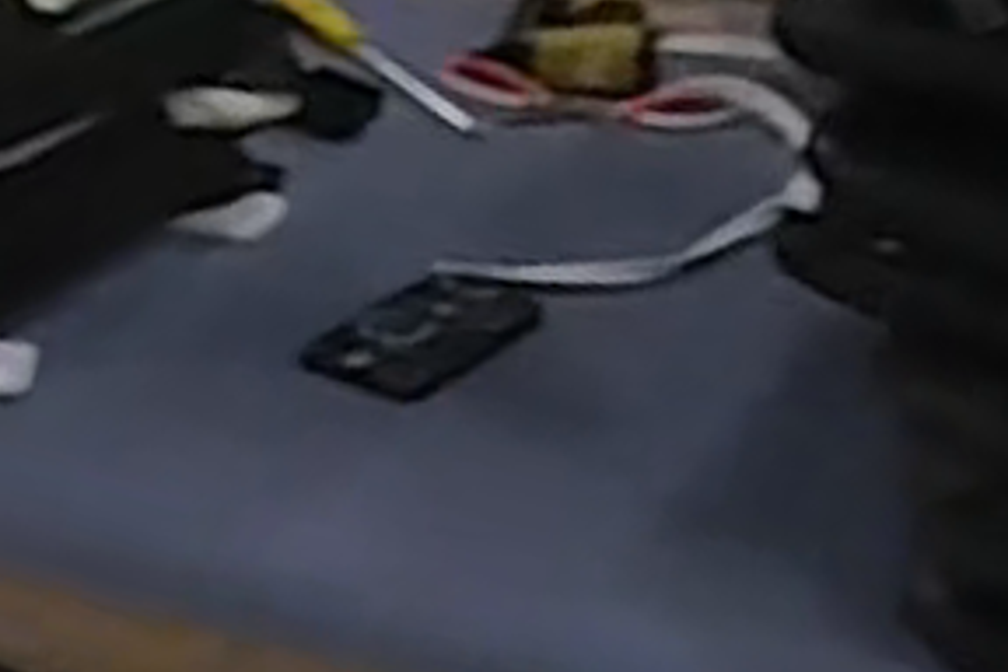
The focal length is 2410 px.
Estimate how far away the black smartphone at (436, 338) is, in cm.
143.8
